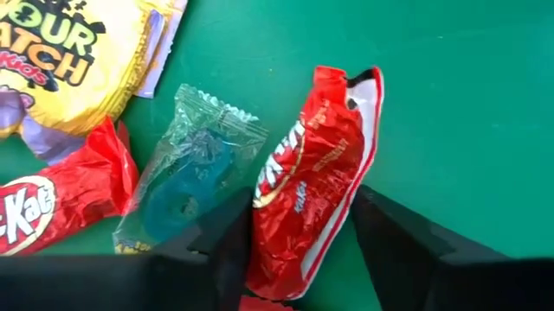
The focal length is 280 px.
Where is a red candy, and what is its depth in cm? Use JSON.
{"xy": [78, 193], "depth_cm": 9.4}
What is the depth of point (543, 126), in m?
0.111
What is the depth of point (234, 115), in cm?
11.0
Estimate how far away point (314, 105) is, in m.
0.089
